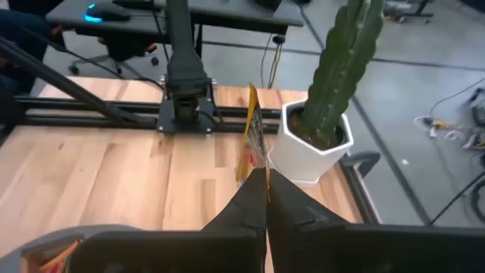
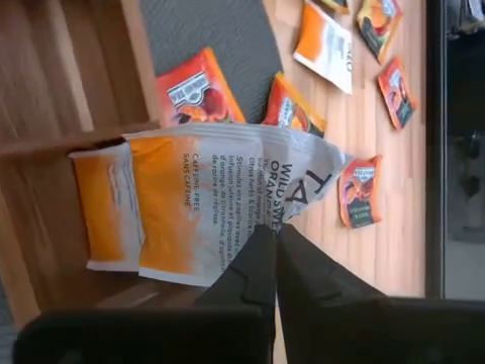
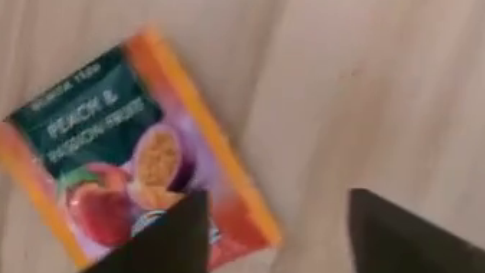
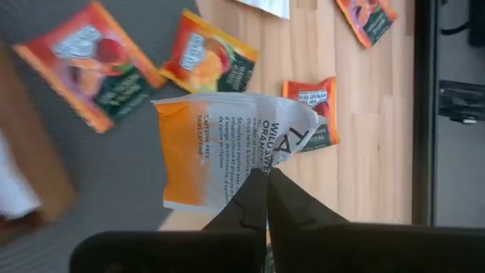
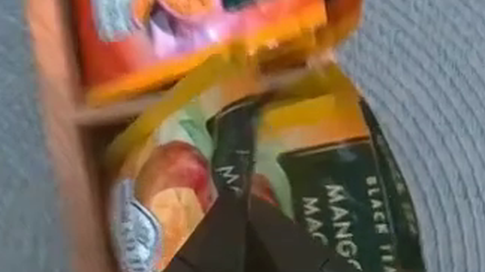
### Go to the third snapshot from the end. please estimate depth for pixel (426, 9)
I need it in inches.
5.2 inches

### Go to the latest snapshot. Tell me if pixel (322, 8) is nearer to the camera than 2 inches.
no

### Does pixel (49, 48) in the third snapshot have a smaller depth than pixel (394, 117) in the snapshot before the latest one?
yes

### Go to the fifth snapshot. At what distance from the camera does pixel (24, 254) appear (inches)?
6.4 inches

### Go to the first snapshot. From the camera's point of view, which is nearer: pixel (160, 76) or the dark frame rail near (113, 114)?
the dark frame rail near (113, 114)

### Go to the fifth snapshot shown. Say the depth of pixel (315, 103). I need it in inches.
4.6 inches

